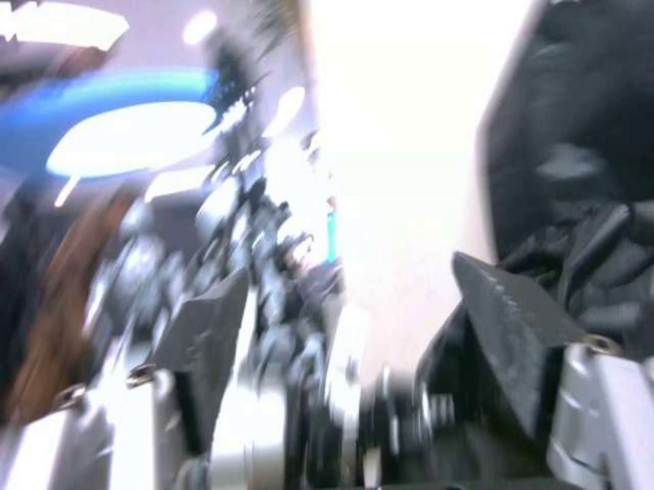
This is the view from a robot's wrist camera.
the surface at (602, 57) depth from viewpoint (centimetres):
35.1
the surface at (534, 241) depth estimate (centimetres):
41.2
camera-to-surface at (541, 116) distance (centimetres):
40.0
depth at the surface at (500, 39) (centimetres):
45.8
